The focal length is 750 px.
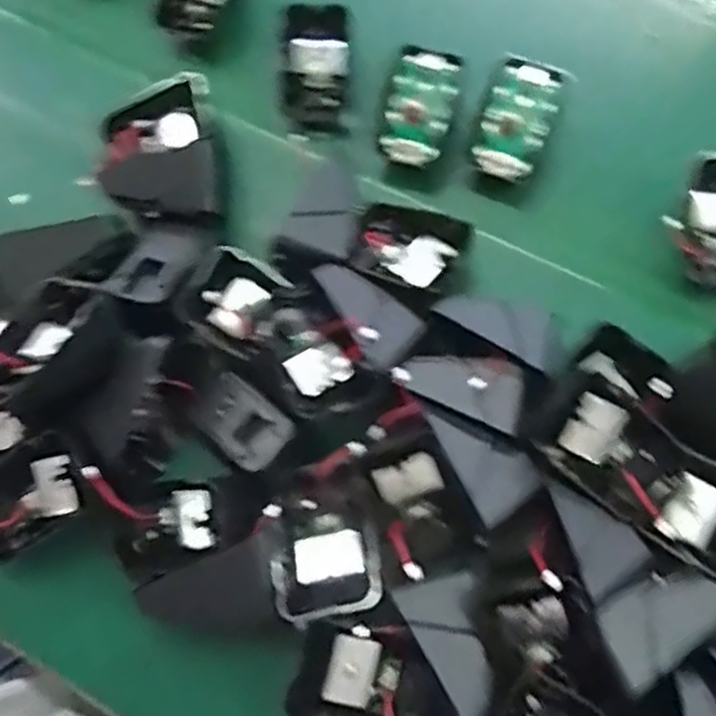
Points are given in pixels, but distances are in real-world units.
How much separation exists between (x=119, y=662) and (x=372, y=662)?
5.66 inches

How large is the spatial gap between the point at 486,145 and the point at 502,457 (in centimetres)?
18.5

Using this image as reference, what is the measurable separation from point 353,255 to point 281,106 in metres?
0.131

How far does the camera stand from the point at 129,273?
40.2cm

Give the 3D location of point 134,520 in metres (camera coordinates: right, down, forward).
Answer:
(-0.107, 0.077, 0.387)

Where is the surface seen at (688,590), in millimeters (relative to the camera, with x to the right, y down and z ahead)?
(144, 100, 327)

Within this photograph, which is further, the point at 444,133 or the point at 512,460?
the point at 444,133

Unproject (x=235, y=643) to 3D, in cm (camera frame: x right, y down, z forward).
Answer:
(-5.5, 13.0, 36.8)

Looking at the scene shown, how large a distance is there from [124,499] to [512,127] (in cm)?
28.5

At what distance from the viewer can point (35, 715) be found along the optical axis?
449 mm

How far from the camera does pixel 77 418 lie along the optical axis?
0.377m

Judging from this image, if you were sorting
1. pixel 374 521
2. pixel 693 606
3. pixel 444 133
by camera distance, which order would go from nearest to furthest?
pixel 693 606
pixel 374 521
pixel 444 133

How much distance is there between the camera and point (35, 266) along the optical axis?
0.415 m

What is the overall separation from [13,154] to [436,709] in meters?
0.397

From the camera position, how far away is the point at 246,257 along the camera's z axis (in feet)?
1.277

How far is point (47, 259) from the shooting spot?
41.4cm

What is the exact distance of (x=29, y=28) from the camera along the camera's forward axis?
1.794ft

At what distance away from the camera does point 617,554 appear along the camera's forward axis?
33.9 cm

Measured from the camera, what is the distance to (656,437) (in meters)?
0.339

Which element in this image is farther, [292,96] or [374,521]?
[292,96]

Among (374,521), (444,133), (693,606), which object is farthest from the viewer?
(444,133)

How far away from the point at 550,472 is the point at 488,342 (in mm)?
67

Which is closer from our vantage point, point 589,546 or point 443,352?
point 589,546
